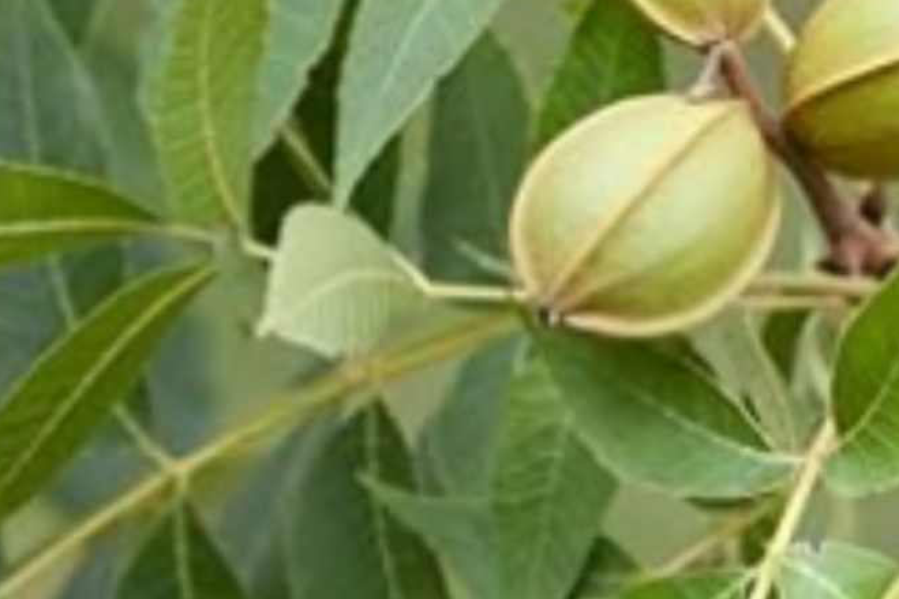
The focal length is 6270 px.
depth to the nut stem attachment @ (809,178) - 81 centimetres.
